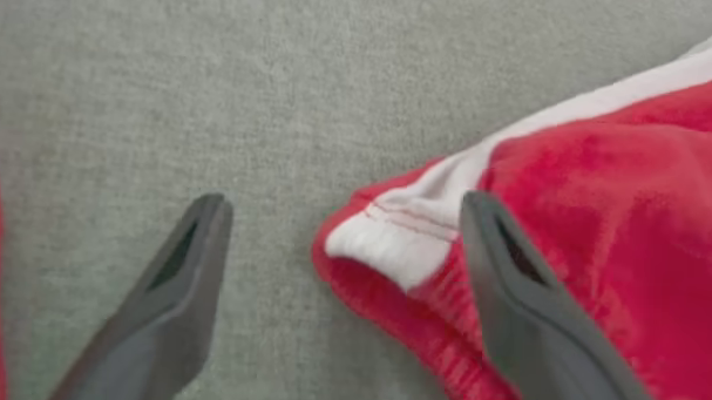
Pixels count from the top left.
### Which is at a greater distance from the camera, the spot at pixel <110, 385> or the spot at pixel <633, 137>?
the spot at pixel <633, 137>

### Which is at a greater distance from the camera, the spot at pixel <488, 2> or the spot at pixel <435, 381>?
the spot at pixel <488, 2>

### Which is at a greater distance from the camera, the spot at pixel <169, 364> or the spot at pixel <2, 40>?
the spot at pixel <2, 40>

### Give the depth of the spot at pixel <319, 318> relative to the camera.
approx. 125 millimetres

